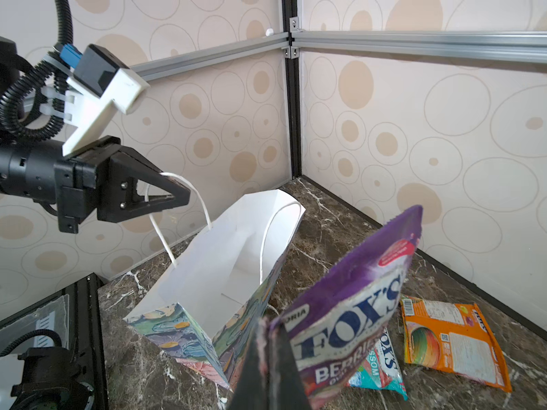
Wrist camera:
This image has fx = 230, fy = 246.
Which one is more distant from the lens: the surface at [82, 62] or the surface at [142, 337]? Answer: The surface at [142, 337]
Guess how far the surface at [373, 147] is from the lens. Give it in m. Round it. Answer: Around 0.61 metres
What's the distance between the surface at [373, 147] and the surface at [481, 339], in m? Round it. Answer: Around 0.43 metres
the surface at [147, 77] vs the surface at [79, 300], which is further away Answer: The surface at [79, 300]
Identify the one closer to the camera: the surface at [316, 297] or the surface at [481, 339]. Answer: The surface at [316, 297]
